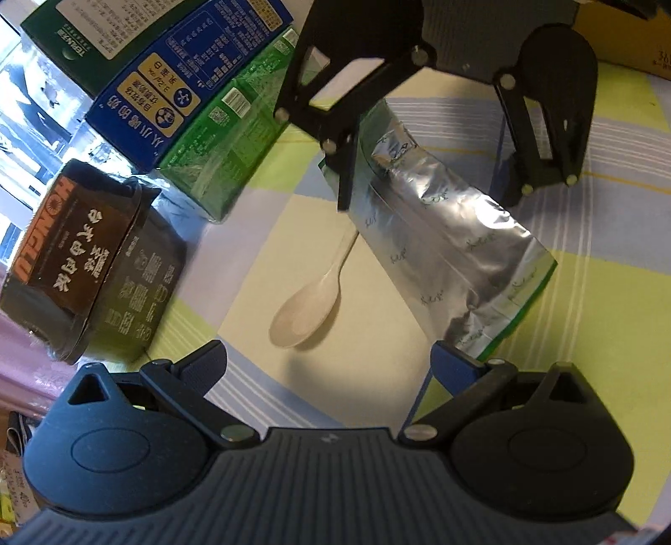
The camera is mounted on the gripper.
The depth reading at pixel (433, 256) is 15.3 centimeters.
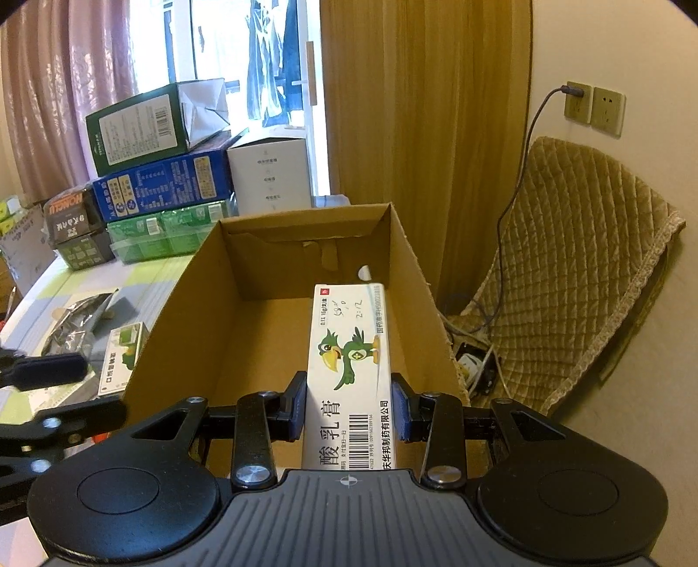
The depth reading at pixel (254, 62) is 152.8 centimeters.
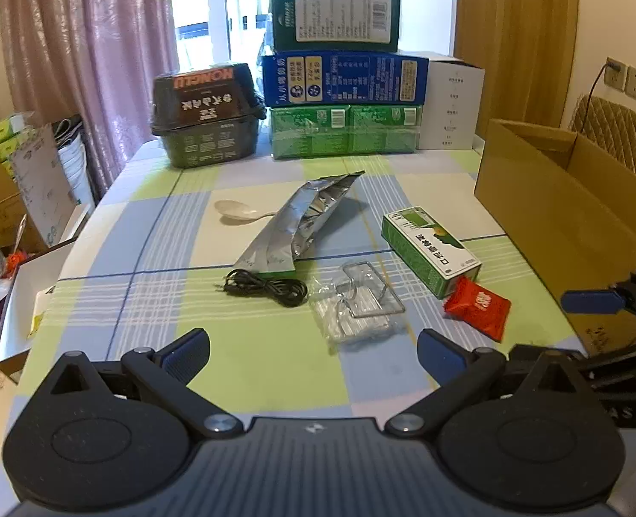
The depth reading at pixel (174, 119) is 44.5 centimeters.
